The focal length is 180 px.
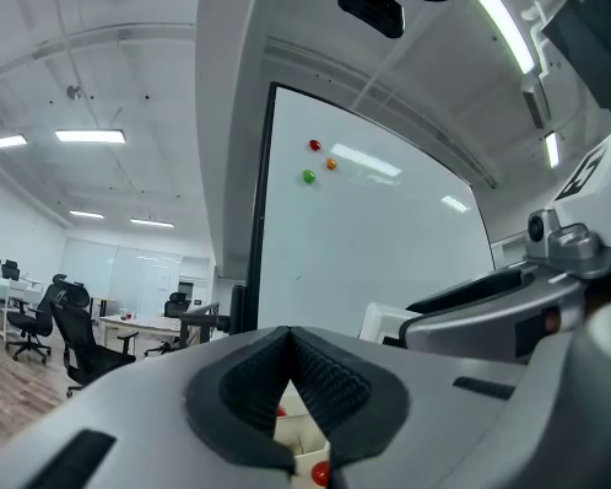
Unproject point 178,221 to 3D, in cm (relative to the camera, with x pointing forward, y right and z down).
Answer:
(412.3, -326.5, -57.7)

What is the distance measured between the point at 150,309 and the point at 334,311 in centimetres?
472.7

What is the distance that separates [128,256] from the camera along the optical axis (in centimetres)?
327.3

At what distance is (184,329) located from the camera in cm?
97.8

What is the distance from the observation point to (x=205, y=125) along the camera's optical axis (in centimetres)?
94.9

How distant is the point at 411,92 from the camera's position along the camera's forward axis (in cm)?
171.1

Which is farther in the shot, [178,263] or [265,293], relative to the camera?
[178,263]

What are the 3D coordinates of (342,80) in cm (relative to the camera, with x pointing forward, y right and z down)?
(161.6, 44.9, -178.5)

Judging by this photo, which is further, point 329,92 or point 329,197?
point 329,92

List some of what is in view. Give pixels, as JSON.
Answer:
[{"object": "box", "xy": [299, 450]}]

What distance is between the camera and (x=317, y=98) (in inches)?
18.67

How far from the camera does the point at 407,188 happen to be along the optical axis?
1.686 ft

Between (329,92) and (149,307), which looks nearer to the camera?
(329,92)

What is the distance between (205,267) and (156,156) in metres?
2.651

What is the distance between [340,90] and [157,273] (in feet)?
16.037

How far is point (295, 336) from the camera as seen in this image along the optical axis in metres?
0.101

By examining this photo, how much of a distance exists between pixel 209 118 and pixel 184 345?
1447 mm

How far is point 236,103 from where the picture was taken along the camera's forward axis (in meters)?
0.911
